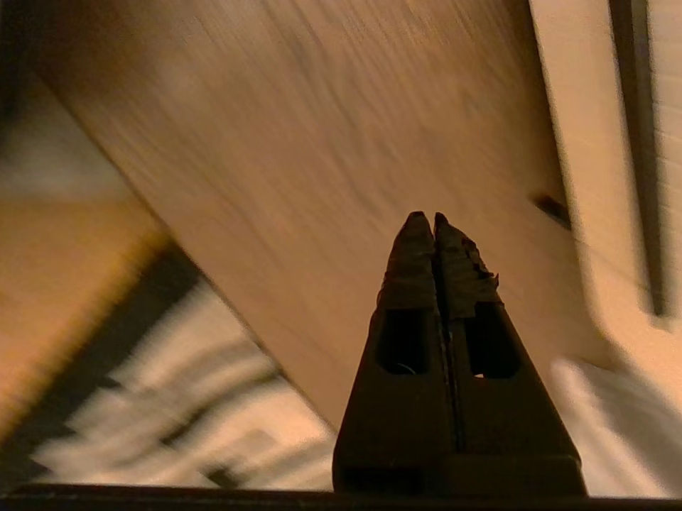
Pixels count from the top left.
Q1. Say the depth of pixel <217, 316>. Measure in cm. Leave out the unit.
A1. 63.7

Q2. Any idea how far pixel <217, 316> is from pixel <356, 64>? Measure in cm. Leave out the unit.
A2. 37.1

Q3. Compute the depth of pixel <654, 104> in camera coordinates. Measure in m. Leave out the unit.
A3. 0.287

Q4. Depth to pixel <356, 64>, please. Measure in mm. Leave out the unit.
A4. 519

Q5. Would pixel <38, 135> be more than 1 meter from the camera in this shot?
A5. No.

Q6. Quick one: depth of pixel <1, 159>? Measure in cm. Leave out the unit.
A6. 50.8

